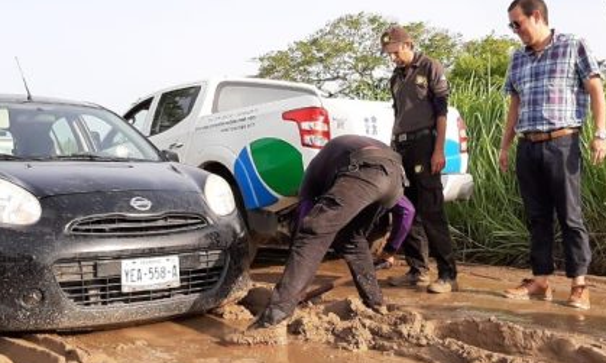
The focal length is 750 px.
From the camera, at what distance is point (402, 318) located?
3995 mm

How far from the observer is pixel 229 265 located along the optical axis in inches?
166

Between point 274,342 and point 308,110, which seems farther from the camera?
point 308,110

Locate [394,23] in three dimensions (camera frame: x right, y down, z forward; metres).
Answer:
(0.70, -1.21, 5.83)

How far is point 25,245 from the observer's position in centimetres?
366

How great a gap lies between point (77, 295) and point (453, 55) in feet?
89.6

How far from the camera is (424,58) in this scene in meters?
5.35

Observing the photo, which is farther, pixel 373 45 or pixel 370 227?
pixel 373 45

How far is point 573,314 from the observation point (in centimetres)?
451

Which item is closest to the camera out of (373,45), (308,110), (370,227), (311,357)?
(311,357)

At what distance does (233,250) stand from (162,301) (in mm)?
525

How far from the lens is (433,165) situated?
206 inches

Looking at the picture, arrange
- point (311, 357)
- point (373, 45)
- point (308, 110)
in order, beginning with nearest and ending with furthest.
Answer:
point (311, 357)
point (308, 110)
point (373, 45)

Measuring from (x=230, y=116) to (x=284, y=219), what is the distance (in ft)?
3.66

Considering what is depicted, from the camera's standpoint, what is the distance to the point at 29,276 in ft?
11.9

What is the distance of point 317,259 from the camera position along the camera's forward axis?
4043 millimetres

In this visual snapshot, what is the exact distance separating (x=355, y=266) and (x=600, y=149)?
5.36 feet

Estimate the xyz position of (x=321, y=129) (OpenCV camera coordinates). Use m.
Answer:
(0.14, -0.40, 5.78)

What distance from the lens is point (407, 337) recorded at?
3730 millimetres

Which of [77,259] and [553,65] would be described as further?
[553,65]

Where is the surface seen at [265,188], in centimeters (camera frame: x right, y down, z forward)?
(-30, 6, 605)

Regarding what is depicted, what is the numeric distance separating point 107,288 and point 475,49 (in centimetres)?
2794

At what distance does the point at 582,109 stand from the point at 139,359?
3.07 m
